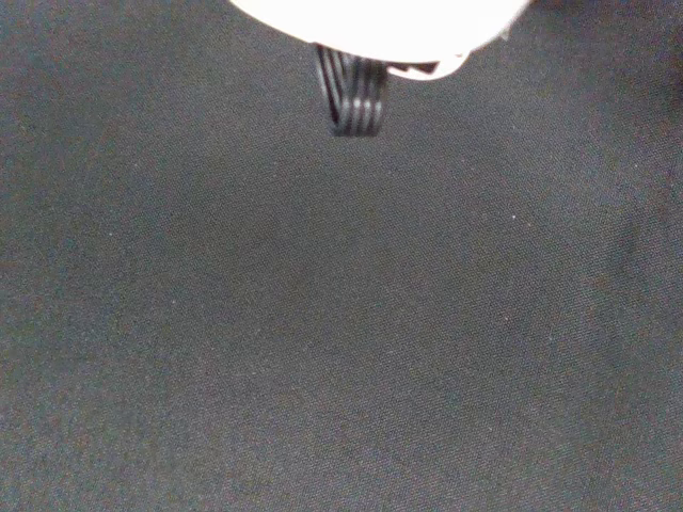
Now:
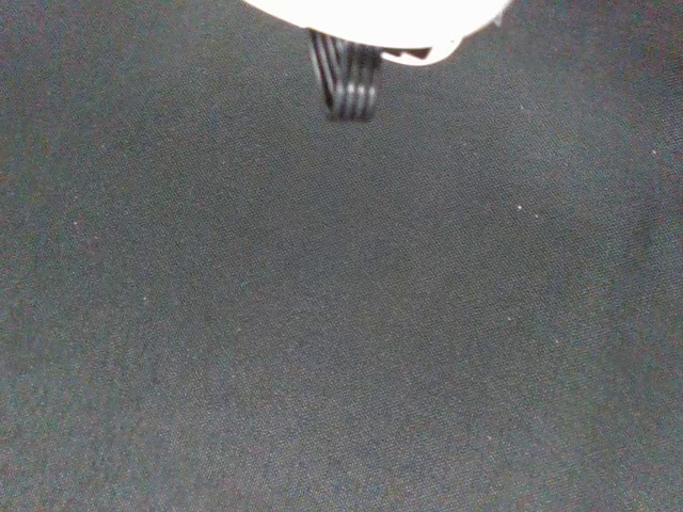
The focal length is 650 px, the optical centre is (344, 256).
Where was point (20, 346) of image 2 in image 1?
[59, 346]
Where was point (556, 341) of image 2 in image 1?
[550, 339]
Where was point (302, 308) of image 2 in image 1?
[316, 310]
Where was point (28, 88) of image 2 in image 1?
[68, 113]
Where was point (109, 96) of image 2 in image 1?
[141, 120]
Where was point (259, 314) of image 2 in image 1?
[277, 315]
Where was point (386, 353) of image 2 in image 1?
[394, 351]
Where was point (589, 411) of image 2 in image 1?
[582, 403]
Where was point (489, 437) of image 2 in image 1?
[490, 428]
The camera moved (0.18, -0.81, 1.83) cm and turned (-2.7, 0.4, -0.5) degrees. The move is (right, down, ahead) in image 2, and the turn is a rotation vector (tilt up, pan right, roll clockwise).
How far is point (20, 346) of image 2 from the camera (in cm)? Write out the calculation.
Same point in image 1: (59, 346)
Lens distortion: small
Without the rotation = (59, 346) rotated by (2.7, -0.4, 0.5) degrees = (54, 313)
Disparity in x = 54 − 20 = 34 px
Pixels from centre = 54 − 344 = -290 px
Depth = (focal length × move right − pixels from centre × move ahead) / disparity = (650 × 0.18 − (-290) × 1.83) / 34 = (117 − (-530.7)) / 34 = 647.7 / 34 = 19.1 cm
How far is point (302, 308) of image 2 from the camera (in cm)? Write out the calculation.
Same point in image 1: (316, 310)
Lens distortion: small
Without the rotation = (316, 310) rotated by (2.7, -0.4, 0.5) degrees = (311, 279)
Disparity in y = 279 − 308 = -29 px
Pixels from centre = 279 − 256 = 23 px
Depth = (focal length × move down − pixels from centre × move ahead) / disparity = (650 × (-0.81) − 23 × 1.83) / (-29) = (-526.5 − 42.09) / (-29) = -568.59 / (-29) = 19.6 cm
